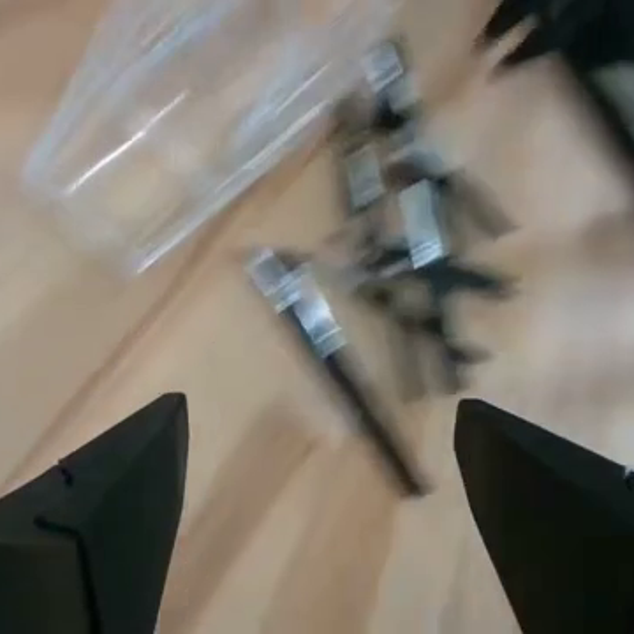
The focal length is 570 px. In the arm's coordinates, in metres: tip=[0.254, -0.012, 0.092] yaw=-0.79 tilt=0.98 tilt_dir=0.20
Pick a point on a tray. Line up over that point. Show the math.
Tray: at (185, 122)
Where the gripper would land: (120, 480)
Gap right in the picture: about 0.008 m
Gap up in the picture: about 0.143 m
Picture right, in the arm's axes = (cos(yaw), sin(yaw)) = (cos(-0.79), sin(-0.79)) = (0.704, -0.710)
Picture up, in the arm's axes = (-sin(yaw), cos(yaw)) = (0.710, 0.704)
Move = gap right * picture right + gap up * picture up = 0.008 * (0.704, -0.710) + 0.143 * (0.710, 0.704) = (0.107, 0.095) m
Target = tip + move = (0.254, -0.012) + (0.107, 0.095) = (0.361, 0.083) m
Length of the move = sqrt(0.107^2 + 0.095^2) = 0.143 m
Lined up already (within 0.02 m)? 0.143 >= 0.02, so no
